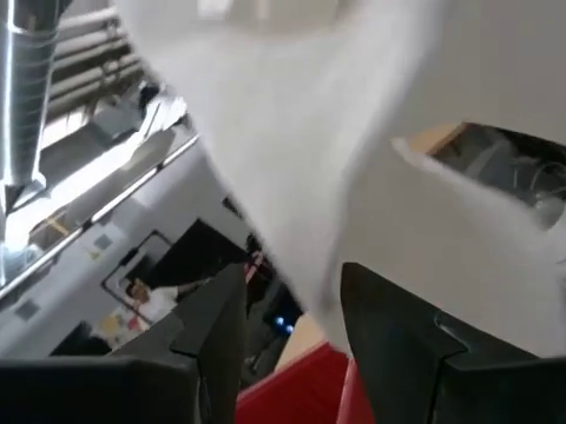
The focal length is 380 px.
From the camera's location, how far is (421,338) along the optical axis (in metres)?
0.07

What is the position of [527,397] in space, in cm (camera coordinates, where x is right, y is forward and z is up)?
(2.7, 4.3, -2.0)

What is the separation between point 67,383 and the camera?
0.03 meters

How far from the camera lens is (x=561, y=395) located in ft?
0.13

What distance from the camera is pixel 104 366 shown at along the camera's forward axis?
0.03m

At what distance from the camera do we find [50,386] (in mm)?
34

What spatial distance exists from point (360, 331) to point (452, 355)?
0.106 feet

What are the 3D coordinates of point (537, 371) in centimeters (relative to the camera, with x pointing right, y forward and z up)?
(2.7, 4.2, -1.7)

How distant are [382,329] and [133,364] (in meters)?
0.06

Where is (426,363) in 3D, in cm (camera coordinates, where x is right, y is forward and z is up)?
(2.3, 6.3, -2.5)

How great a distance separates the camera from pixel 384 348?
0.257 ft

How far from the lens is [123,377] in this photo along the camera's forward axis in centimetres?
3.4

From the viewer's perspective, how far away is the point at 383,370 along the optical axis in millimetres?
79

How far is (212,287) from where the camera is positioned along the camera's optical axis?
87 mm
